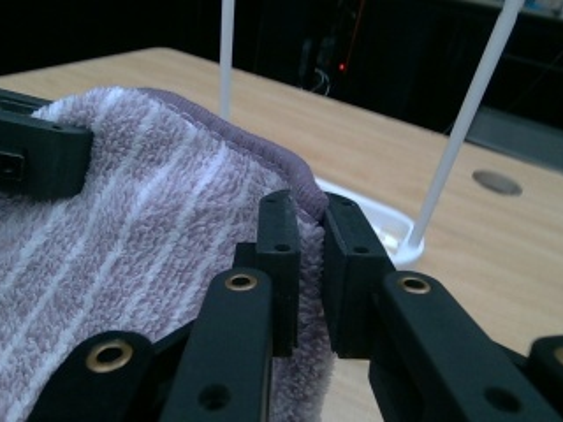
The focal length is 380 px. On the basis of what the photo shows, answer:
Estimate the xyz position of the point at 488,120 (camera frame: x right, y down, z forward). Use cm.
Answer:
(81.3, -35.7, 151.3)

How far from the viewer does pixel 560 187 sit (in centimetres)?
41.8

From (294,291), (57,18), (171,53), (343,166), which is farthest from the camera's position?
(57,18)

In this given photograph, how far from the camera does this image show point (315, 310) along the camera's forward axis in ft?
0.302

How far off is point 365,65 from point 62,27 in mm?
1380

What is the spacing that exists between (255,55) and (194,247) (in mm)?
1602

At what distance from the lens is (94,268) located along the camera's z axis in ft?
0.335

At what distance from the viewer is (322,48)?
1.907m

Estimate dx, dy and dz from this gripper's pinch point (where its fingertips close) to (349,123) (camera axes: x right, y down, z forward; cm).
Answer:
(7.8, -11.5, 36.8)

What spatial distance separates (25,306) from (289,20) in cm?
157.2

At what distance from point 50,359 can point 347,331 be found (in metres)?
0.076

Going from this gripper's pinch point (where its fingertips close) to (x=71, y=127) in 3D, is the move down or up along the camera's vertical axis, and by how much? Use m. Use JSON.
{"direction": "up", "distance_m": 0.030}

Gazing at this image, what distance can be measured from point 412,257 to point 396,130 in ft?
0.911

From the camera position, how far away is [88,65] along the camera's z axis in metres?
0.529

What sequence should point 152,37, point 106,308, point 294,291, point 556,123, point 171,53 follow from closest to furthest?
point 294,291, point 106,308, point 171,53, point 152,37, point 556,123

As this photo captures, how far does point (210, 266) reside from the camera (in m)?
0.101

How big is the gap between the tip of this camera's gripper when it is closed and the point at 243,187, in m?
0.023

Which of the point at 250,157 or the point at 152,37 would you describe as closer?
the point at 250,157

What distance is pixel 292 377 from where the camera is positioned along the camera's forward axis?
0.293 feet

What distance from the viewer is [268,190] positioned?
0.106 m

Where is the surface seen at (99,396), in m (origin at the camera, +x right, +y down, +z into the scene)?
(-0.023, 0.023, 0.047)

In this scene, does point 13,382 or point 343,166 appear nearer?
point 13,382

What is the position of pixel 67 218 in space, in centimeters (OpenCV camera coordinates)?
(-6.1, 0.2, 10.8)

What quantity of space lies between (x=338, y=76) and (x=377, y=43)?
0.282 m

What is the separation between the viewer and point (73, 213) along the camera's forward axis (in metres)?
0.108

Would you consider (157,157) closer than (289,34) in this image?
Yes

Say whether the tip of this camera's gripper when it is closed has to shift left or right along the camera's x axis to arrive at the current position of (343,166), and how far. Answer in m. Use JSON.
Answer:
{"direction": "right", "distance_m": 0.056}
